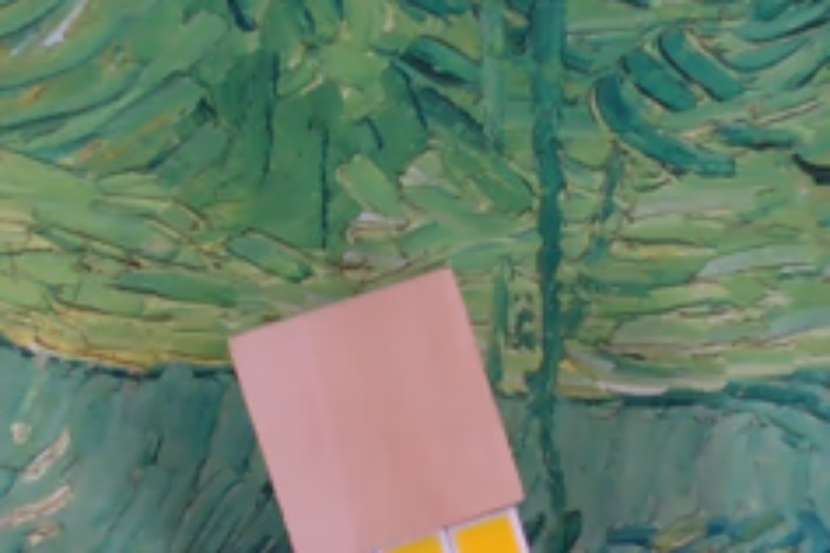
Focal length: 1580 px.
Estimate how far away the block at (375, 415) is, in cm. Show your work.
Real span ≈ 6.1 cm
Opposite edges: (340, 305), (416, 538)
Apparent span = √((416 − 340)² + (538 − 305)²) = 245 px
Depth = focal length × real span / apparent span = 1580 × 6.1 / 245 = 39.3 cm
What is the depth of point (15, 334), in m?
0.45
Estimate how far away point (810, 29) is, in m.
0.45
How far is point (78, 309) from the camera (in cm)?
44.8
